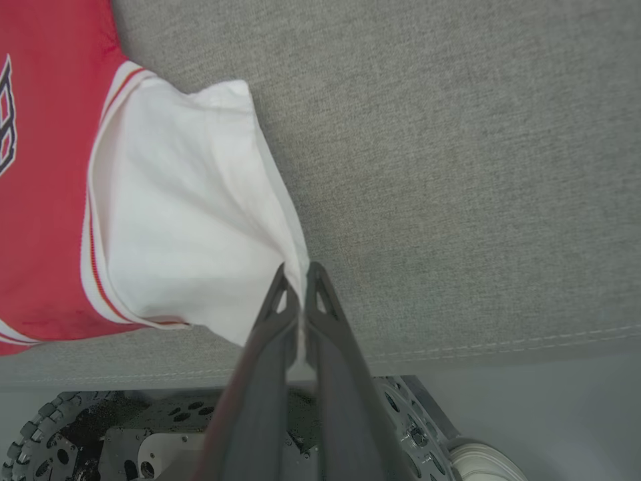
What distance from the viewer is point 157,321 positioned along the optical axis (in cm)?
14.8

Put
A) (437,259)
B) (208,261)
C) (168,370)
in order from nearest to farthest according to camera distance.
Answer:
(208,261) → (437,259) → (168,370)

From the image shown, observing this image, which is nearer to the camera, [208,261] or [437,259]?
[208,261]

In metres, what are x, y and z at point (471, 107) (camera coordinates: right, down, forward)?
(0.064, -0.056, 0.144)

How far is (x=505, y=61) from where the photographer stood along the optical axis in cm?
14.1

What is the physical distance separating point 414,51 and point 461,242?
3.39 inches

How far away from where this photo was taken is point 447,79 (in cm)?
14.4

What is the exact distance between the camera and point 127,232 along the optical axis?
0.138m

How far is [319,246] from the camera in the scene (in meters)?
0.158

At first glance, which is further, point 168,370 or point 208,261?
point 168,370

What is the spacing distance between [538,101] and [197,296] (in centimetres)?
16.3

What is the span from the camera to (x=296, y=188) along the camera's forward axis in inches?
6.15

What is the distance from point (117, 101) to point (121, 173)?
35 millimetres

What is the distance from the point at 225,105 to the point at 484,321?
0.496 feet

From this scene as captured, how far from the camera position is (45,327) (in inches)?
6.64

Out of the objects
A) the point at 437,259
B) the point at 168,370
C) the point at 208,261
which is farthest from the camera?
the point at 168,370

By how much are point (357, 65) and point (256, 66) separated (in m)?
0.048

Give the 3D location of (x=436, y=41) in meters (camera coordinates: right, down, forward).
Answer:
(0.050, -0.086, 0.144)

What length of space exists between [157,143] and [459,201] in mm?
135

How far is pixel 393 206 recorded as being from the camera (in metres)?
0.151

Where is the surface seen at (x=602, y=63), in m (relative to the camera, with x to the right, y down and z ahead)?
(0.113, -0.071, 0.136)

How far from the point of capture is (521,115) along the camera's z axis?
14.1cm

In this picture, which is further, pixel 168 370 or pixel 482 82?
pixel 168 370
